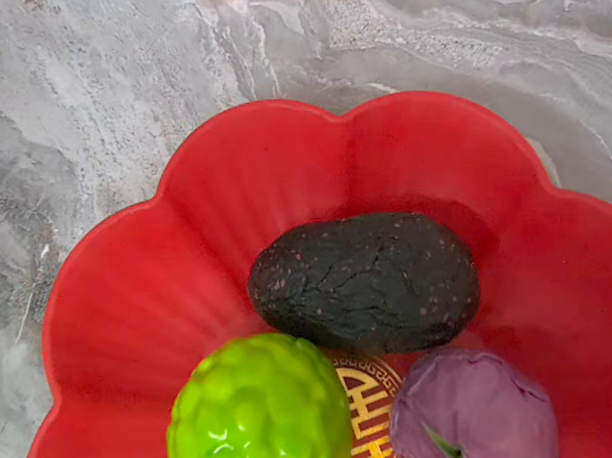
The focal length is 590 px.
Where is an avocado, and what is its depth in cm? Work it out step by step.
Location: (366, 283)
Endpoints: (251, 297), (477, 272)
Apparent size = √((477 − 251)² + (297 − 272)²) = 227 px
Physical size ≈ 9.0 cm
Distance = focal length × physical size / apparent size = 590 × 9.0 / 227 = 23.4 cm
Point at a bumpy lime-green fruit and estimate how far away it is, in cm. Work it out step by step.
Location: (261, 418)
Endpoints: (169, 455), (350, 429)
Apparent size = √((350 − 169)² + (455 − 429)²) = 183 px
Physical size ≈ 6.5 cm
Distance = focal length × physical size / apparent size = 590 × 6.5 / 183 = 21.0 cm
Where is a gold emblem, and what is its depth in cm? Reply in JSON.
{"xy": [371, 381], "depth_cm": 26.4}
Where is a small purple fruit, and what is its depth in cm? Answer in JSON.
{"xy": [471, 410], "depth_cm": 20.5}
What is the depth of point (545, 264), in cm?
24.1
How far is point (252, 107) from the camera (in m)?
0.27
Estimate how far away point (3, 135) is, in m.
0.35
